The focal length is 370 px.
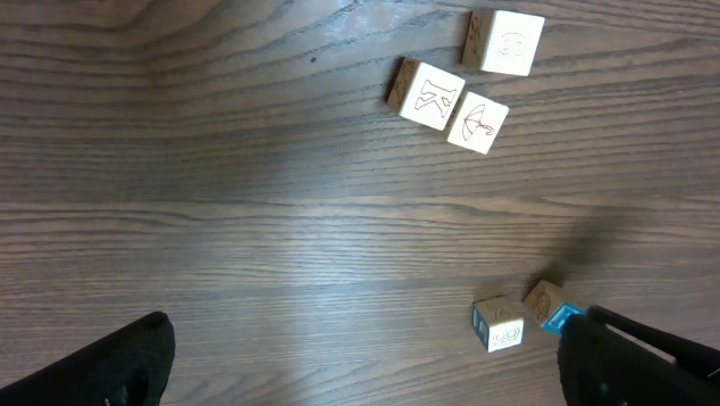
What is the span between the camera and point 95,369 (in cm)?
6.8

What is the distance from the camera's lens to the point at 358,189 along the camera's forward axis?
251 mm

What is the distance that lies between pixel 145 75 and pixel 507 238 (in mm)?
270

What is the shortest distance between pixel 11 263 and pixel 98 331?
70mm

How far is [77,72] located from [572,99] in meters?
0.300

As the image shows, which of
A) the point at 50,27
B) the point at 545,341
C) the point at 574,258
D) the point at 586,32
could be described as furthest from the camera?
the point at 545,341

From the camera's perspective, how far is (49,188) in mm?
212

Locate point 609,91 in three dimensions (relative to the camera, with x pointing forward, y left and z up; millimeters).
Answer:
(254, -174, 78)

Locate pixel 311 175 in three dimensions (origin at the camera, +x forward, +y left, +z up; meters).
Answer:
(0.240, 0.031, 0.018)

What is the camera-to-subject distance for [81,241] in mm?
230

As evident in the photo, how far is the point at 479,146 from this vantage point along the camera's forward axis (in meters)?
0.220

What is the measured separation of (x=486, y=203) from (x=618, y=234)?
140mm

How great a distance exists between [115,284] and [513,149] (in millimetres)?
289

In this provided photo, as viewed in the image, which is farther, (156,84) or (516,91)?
(516,91)

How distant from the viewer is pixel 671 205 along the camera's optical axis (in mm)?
314

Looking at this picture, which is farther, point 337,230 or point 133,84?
point 337,230

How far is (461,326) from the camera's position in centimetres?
33.0

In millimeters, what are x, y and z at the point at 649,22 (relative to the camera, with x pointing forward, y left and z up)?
(238, -189, 118)

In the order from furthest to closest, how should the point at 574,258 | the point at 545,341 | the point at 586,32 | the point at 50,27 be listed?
the point at 545,341 > the point at 574,258 > the point at 586,32 > the point at 50,27

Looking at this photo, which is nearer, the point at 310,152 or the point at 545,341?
the point at 310,152

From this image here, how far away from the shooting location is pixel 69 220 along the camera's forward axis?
22.2cm

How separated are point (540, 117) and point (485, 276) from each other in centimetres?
13.4

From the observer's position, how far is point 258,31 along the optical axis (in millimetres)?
198
